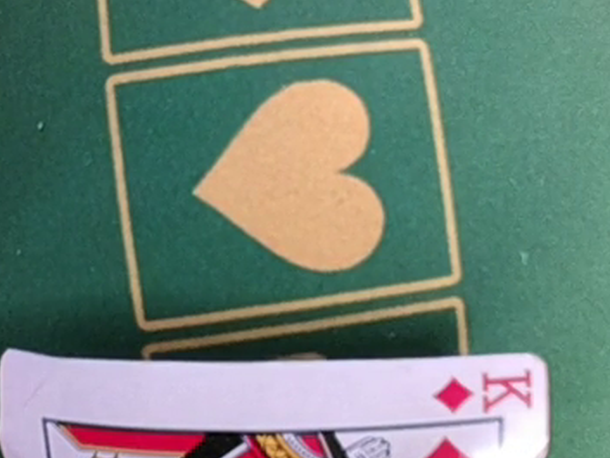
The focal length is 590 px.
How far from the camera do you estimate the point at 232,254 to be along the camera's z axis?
0.312 ft

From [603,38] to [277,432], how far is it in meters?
0.10

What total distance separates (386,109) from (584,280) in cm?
4.9

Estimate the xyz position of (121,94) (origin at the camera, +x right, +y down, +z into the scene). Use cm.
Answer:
(-3.0, -2.2, 9.3)

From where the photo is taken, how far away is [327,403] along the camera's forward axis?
0.08 m

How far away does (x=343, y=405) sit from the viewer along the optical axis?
8.0 cm

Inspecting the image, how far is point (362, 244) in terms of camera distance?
0.320 ft

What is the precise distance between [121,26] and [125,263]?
4.0cm

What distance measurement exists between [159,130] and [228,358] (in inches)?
1.55

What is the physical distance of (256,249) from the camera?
95 mm

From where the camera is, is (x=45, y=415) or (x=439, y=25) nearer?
(x=45, y=415)

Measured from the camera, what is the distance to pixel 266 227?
0.314 feet

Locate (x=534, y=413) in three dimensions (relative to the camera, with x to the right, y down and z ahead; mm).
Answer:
(36, 28, 83)

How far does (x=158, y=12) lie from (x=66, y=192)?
34 millimetres

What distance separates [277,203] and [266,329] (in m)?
0.02

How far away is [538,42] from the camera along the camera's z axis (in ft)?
0.33

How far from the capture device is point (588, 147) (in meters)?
0.10

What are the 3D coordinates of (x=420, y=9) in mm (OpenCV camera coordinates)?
(21, -39, 99)

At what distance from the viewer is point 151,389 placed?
0.258 feet

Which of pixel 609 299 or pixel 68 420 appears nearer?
pixel 68 420
